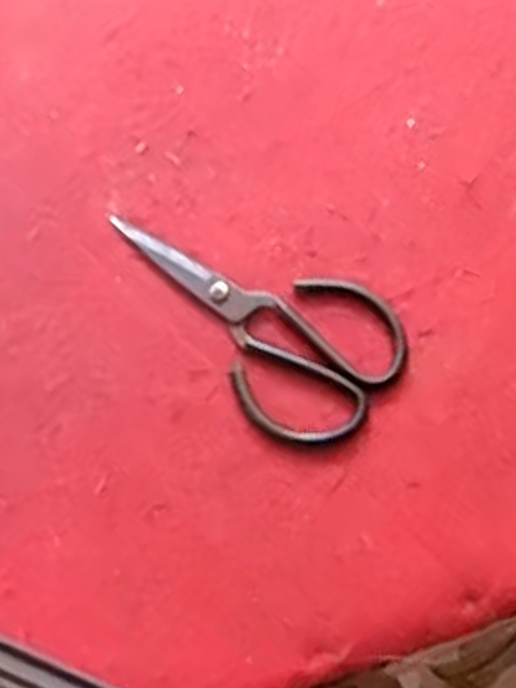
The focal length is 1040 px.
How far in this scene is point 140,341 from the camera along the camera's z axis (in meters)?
0.71

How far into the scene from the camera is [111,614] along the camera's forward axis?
647 millimetres

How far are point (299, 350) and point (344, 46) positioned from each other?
0.820 ft

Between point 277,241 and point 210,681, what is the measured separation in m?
0.28

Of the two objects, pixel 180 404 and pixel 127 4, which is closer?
pixel 180 404

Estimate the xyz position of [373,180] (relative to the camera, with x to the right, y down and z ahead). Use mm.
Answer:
(82, -116, 726)

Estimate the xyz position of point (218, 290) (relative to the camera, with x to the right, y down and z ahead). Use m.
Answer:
(-0.026, -0.037, 0.710)

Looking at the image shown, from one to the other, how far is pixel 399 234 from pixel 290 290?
0.09 metres

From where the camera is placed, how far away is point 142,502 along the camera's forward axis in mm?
672

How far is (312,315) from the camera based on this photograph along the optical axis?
27.32 inches

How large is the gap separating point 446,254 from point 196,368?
184 mm

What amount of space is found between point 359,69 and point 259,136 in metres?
0.09

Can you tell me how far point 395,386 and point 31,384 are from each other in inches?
9.49

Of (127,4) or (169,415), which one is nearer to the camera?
(169,415)

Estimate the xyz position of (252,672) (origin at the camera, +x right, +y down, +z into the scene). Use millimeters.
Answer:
(-2, 190, 623)

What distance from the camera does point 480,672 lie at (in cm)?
136.0

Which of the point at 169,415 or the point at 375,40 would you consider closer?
the point at 169,415

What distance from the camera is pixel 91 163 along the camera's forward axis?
0.77m

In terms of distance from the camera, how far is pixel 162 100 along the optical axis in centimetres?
78.2

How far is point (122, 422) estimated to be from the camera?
0.69 meters

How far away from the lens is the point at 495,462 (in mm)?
643
